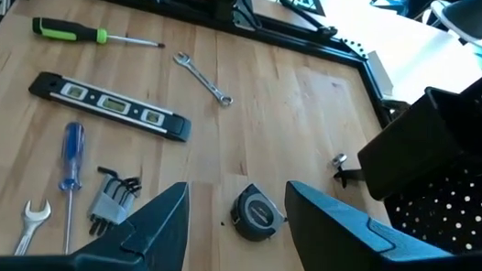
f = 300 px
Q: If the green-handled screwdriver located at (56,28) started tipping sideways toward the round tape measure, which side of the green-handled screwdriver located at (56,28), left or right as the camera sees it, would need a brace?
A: right
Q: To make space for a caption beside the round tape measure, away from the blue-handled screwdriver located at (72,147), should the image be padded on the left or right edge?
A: right
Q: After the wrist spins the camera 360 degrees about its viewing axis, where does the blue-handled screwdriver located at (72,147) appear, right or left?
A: left
